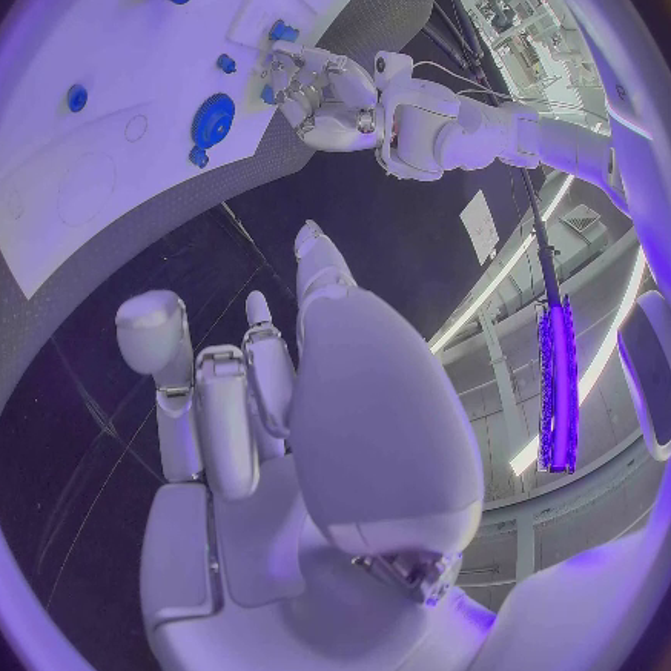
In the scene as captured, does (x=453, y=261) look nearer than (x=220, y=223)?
No

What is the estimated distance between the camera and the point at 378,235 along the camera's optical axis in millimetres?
999

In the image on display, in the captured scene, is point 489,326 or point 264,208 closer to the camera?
point 264,208

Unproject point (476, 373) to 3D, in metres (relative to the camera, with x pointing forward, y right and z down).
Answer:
(2.436, 1.918, 0.426)

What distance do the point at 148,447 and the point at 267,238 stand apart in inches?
35.51

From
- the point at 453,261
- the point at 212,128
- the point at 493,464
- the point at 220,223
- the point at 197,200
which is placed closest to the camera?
the point at 212,128

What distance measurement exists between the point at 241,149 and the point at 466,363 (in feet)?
10.32

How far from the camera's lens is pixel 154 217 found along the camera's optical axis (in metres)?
0.21

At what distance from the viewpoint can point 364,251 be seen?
102.0 centimetres

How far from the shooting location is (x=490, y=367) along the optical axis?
2.29m

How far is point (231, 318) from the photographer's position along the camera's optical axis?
32.02 inches

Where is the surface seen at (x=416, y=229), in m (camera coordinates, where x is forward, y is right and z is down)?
(0.994, 0.436, -0.443)

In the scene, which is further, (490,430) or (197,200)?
(490,430)

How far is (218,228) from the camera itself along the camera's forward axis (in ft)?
2.63

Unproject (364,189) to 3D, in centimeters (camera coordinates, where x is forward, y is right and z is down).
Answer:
(92.4, 15.3, -57.8)

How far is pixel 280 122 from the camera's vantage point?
32.4 cm

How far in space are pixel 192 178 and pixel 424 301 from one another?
114.3 centimetres

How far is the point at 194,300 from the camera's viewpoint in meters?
0.70

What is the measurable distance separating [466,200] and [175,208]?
1.30 metres

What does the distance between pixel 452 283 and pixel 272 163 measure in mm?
1063

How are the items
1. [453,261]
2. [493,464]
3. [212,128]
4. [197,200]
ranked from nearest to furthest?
1. [212,128]
2. [197,200]
3. [453,261]
4. [493,464]

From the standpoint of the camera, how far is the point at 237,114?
8.19 inches

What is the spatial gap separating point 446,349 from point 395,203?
2.41 m
